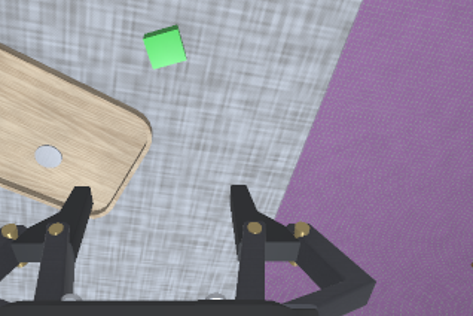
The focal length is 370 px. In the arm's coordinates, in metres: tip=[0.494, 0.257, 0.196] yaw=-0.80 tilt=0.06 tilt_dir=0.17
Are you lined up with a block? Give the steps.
Block: at (164, 46)
Going straight down, the gripper lands at: (167, 54)
Offset right in the picture ~ -0.001 m
Offset up in the picture ~ 0.006 m
Picture right, in the arm's axes = (cos(yaw), sin(yaw)) = (cos(-0.80), sin(-0.80)) = (0.697, -0.717)
Picture up, in the arm's axes = (-sin(yaw), cos(yaw)) = (0.717, 0.697)
Move = offset right * picture right + offset up * picture up = -0.001 * (0.697, -0.717) + 0.006 * (0.717, 0.697) = (0.004, 0.005) m
Goal = tip + move = (0.494, 0.257) + (0.004, 0.005) = (0.498, 0.262) m
Distance to move = sqrt(0.004**2 + 0.005**2) = 0.006 m
Lined up (within 0.02 m)? 0.006 < 0.02, so yes
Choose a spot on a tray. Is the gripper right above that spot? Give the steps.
Tray: at (14, 114)
Going straight down, the gripper lands at: (167, 54)
Offset right in the picture ~ -0.135 m
Offset up in the picture ~ -0.054 m
Picture right, in the arm's axes = (cos(yaw), sin(yaw)) = (cos(-0.80), sin(-0.80)) = (0.697, -0.717)
Picture up, in the arm's axes = (-sin(yaw), cos(yaw)) = (0.717, 0.697)
Move = offset right * picture right + offset up * picture up = -0.135 * (0.697, -0.717) + (-0.054) * (0.717, 0.697) = (-0.133, 0.059) m
Goal = tip + move = (0.494, 0.257) + (-0.133, 0.059) = (0.361, 0.316) m
Distance to move = sqrt((-0.133)**2 + 0.059**2) = 0.145 m
Lined up (within 0.02 m)? 0.145 >= 0.02, so no
